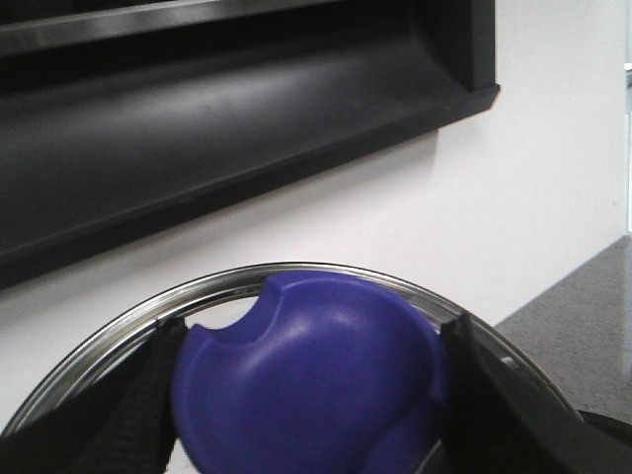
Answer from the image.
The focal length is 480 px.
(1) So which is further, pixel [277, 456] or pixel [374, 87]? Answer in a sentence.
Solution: In terms of distance to the camera, between pixel [277, 456] and pixel [374, 87] the larger belongs to pixel [374, 87].
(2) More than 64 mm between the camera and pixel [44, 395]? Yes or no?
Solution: Yes
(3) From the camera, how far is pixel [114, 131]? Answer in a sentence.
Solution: In camera coordinates, pixel [114, 131] has a depth of 316 mm.
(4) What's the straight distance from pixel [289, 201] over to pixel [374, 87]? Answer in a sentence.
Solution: Pixel [289, 201] and pixel [374, 87] sit about 127 mm from each other.
